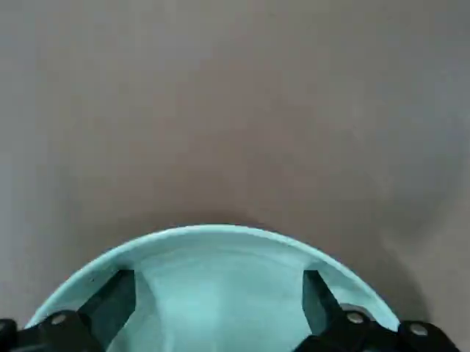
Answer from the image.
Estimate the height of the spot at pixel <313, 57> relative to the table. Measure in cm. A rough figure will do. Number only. 0
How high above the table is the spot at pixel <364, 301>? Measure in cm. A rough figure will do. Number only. 3
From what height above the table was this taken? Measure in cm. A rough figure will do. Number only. 14
